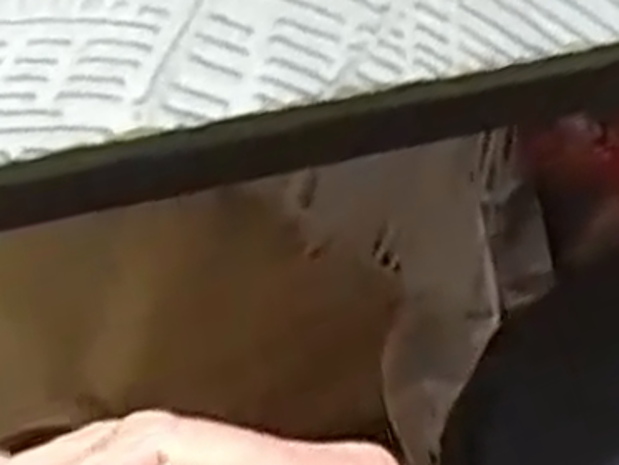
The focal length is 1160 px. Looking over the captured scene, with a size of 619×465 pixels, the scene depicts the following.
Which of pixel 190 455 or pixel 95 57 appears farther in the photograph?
pixel 95 57

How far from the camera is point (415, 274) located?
978 millimetres

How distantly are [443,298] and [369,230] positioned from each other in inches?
3.65

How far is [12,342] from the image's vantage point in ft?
3.233

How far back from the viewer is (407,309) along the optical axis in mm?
988

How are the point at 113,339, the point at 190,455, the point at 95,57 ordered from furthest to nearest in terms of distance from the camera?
the point at 113,339
the point at 95,57
the point at 190,455

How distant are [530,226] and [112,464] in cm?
114.8

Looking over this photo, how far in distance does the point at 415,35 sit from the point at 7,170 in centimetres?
12.1

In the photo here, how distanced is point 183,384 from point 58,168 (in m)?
0.725

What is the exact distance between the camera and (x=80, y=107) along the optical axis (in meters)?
0.321

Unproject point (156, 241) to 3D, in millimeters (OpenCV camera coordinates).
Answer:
(-130, 7, 991)

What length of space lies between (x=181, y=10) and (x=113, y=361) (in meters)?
0.703

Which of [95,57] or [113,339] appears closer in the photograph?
[95,57]

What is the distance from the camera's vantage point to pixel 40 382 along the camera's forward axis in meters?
0.995

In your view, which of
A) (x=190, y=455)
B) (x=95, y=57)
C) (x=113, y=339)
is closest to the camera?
(x=190, y=455)

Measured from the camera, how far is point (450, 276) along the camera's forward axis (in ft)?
3.234

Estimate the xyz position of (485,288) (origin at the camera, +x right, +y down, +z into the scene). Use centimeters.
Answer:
(15.0, 4.7, 99.7)

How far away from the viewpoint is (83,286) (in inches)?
38.60

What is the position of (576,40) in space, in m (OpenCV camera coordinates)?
(0.078, -0.056, 0.336)

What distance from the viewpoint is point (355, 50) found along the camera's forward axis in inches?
13.04

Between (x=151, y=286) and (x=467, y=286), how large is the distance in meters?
0.269

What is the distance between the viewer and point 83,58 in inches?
12.89
